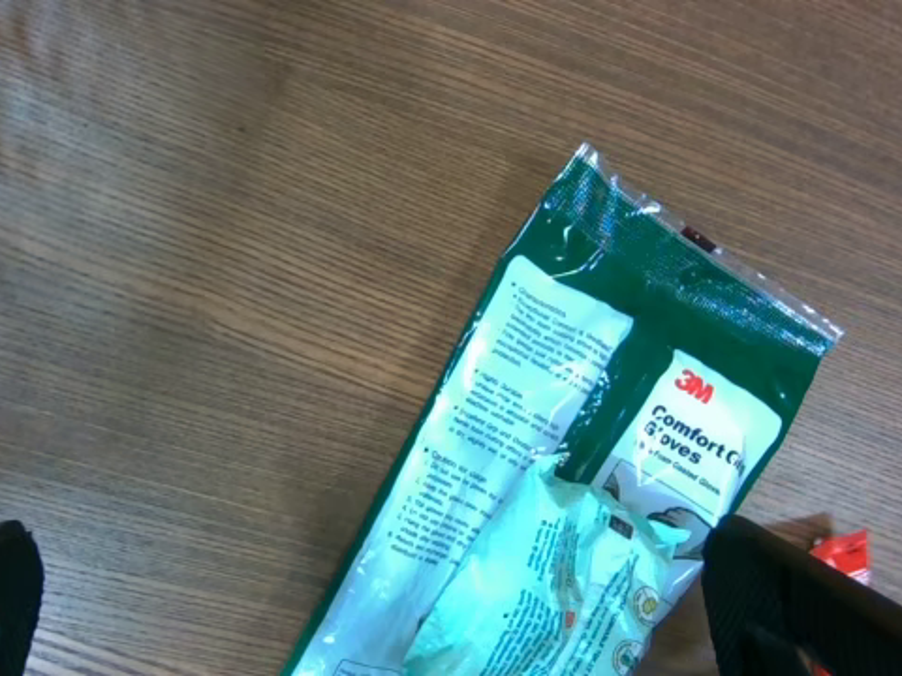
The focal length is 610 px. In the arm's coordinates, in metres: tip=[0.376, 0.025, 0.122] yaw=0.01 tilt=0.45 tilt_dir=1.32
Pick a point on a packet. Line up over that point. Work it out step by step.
Packet: at (634, 363)
Where the gripper would land: (339, 420)
Gap right in the picture ≈ 0.109 m
Gap up in the picture ≈ 0.023 m
Picture right, in the arm's axes = (cos(yaw), sin(yaw)) = (cos(0.01), sin(0.01)) = (1.000, 0.010)
Picture up, in the arm's axes = (-sin(yaw), cos(yaw)) = (-0.010, 1.000)
Move = gap right × picture right + gap up × picture up = 0.109 × (1.000, 0.010) + 0.023 × (-0.010, 1.000) = (0.109, 0.024) m
New position = tip + move = (0.376, 0.025) + (0.109, 0.024) = (0.485, 0.049) m
Length of the move = √(0.109² + 0.024²) = 0.112 m
Lined up before the move (within 0.02 m)? 0.112 ≥ 0.02, so no
